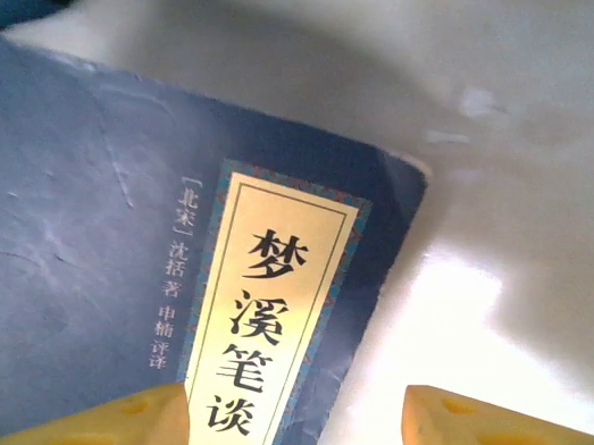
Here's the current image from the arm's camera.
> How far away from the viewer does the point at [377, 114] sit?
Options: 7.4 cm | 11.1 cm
11.1 cm
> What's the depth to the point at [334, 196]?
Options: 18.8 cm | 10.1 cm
10.1 cm
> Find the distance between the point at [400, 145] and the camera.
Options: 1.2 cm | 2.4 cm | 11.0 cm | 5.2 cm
11.0 cm
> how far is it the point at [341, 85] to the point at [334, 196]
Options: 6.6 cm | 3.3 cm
3.3 cm
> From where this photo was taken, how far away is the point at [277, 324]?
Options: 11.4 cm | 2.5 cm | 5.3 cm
11.4 cm
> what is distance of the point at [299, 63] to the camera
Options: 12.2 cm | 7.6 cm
12.2 cm
